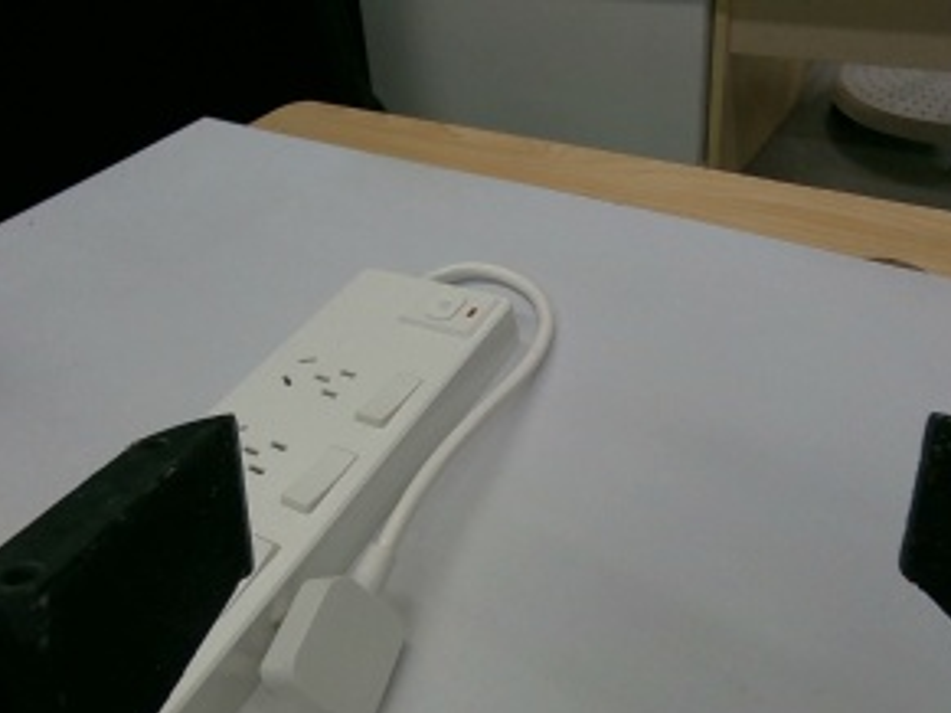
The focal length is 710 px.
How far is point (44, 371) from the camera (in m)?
0.371
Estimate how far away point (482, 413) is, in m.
0.279
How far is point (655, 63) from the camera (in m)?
1.381
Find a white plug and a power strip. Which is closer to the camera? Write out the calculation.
White plug: at (338, 642), depth ≈ 20.6 cm
Power strip: at (354, 400), depth ≈ 28.5 cm
Depths: 20.6 < 28.5
Closer to the camera: white plug
